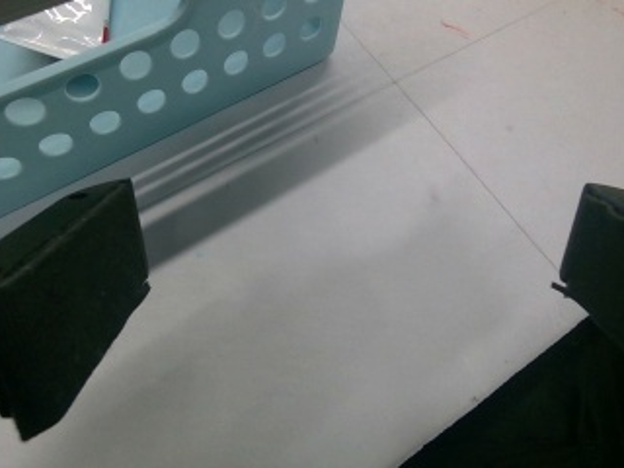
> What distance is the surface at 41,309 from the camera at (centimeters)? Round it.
6 cm
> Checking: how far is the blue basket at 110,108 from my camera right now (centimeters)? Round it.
12 cm
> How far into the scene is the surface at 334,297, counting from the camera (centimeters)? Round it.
13 cm
